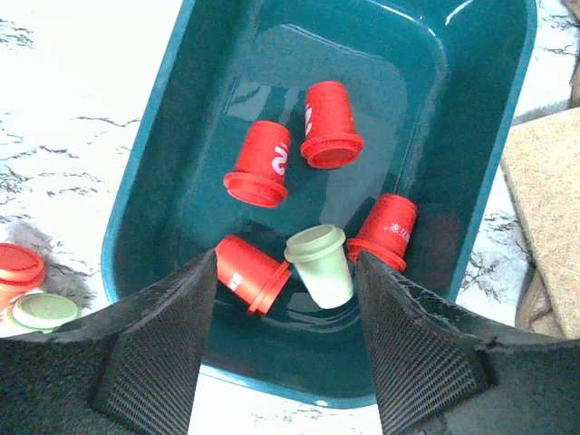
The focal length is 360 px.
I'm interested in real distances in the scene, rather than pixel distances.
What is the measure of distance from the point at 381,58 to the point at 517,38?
78mm

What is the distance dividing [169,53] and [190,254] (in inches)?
4.47

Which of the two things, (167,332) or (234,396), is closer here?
(167,332)

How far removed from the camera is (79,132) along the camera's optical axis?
0.216 metres

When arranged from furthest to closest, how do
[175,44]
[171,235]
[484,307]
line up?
1. [484,307]
2. [171,235]
3. [175,44]

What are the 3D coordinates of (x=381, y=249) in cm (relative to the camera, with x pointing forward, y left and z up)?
(19.7, -4.9, -1.7)

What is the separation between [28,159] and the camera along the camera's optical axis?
0.214 metres

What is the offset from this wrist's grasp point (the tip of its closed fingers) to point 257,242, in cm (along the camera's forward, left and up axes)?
(7.4, 1.6, 0.4)

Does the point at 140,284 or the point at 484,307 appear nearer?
the point at 140,284

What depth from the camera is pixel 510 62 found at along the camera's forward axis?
0.586ft

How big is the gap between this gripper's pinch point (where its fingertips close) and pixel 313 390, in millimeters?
66

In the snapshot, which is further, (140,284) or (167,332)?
(140,284)

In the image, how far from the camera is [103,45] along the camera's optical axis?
0.217m

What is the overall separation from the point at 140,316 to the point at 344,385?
0.413ft

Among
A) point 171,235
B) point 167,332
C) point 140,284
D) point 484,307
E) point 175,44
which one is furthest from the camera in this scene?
point 484,307

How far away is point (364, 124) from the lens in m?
0.229

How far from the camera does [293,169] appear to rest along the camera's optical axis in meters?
0.225

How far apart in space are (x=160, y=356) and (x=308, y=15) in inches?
8.64

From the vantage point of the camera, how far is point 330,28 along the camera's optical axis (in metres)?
0.227

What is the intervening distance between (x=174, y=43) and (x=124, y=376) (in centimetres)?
14.3

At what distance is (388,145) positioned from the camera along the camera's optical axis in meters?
0.230

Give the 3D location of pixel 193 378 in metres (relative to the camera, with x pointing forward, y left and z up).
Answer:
(0.113, 0.031, -0.051)

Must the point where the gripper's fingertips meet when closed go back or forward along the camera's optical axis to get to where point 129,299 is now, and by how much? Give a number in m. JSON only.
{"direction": "back", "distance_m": 0.056}

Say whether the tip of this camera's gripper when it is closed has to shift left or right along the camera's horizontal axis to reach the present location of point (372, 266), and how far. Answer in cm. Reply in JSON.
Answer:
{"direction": "right", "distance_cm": 3.3}

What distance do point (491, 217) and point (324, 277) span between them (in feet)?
0.422

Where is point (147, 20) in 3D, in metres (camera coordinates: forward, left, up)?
(0.219, 0.090, 0.124)

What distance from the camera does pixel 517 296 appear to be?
0.801 ft
